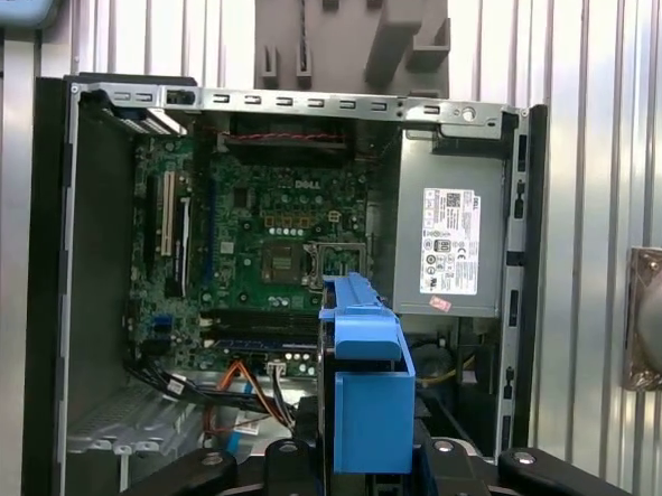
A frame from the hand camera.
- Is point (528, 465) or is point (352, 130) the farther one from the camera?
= point (352, 130)
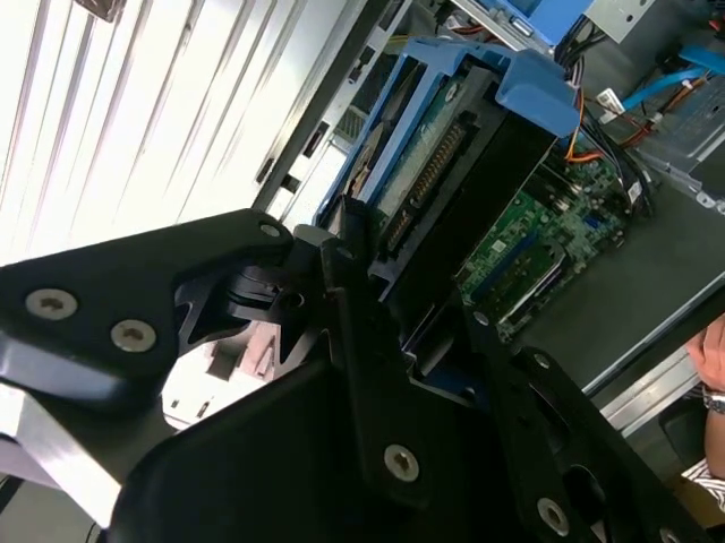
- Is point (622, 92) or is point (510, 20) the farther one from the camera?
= point (622, 92)
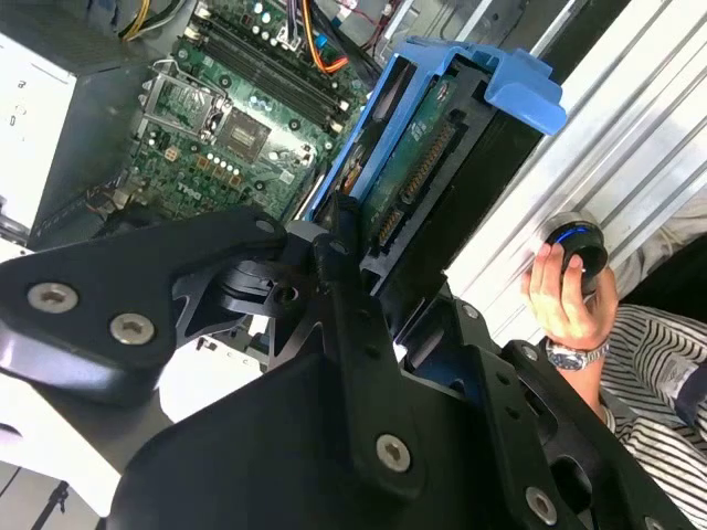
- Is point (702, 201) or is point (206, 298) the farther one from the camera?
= point (702, 201)
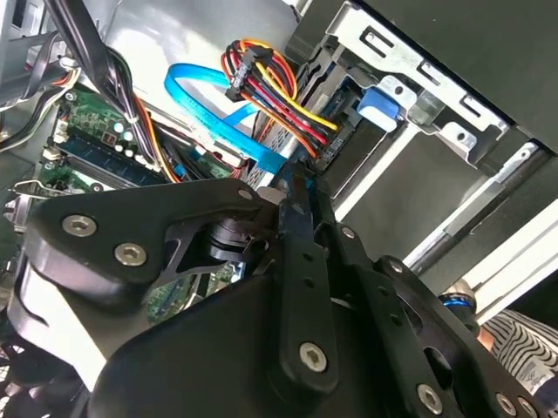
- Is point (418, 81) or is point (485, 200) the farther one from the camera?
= point (485, 200)
